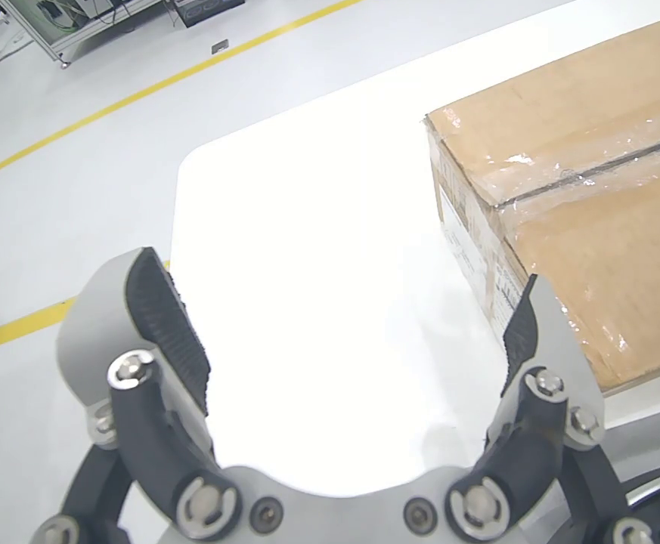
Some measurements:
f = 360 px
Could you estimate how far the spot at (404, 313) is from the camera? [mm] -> 396
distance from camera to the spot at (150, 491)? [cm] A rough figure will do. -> 7
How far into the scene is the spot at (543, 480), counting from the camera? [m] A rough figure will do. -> 0.07
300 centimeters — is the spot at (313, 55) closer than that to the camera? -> yes
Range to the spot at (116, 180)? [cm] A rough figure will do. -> 188
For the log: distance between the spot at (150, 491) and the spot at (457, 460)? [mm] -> 315
